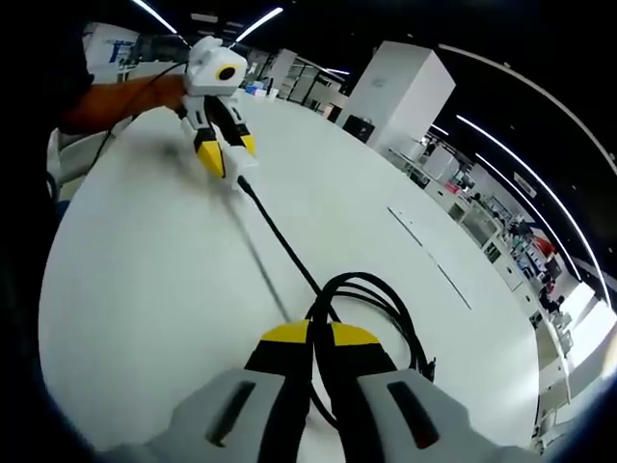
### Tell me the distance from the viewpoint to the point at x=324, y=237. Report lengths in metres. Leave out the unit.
0.263

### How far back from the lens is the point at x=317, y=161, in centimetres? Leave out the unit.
49.6

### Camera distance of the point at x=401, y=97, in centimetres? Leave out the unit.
207.1

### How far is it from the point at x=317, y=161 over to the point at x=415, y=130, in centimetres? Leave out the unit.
286.6

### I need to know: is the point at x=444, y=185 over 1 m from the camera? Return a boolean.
True

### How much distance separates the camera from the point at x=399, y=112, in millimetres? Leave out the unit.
2216

